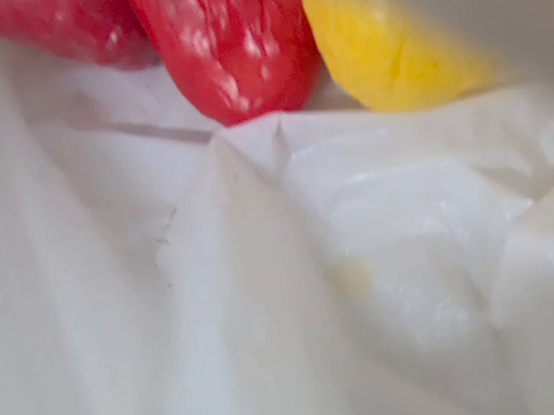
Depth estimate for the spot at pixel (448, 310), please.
Around 13.6 cm
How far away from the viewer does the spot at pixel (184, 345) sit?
Around 15.3 cm
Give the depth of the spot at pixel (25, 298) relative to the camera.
Around 17.5 cm
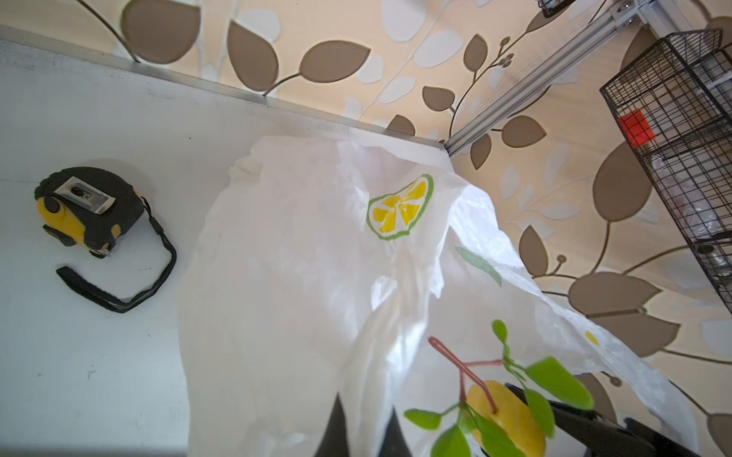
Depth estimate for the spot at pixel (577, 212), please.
Around 53.3 cm
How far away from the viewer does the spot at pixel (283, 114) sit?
Around 41.8 cm
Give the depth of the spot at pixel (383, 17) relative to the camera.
Around 36.7 cm
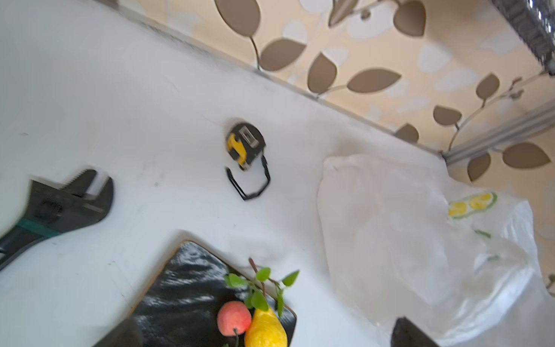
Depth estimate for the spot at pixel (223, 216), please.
Around 38.5 cm
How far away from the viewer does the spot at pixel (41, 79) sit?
Around 33.4 cm
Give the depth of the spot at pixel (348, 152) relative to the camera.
Around 59.3 cm
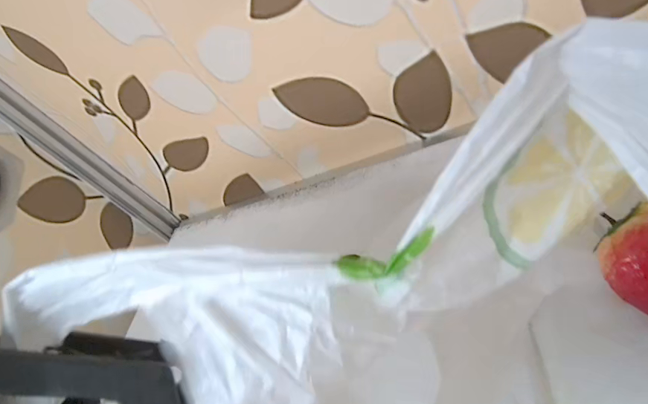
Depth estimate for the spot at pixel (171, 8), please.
Around 56.4 cm
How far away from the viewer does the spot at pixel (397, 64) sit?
Around 53.5 cm
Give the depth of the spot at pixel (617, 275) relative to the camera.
Around 30.5 cm
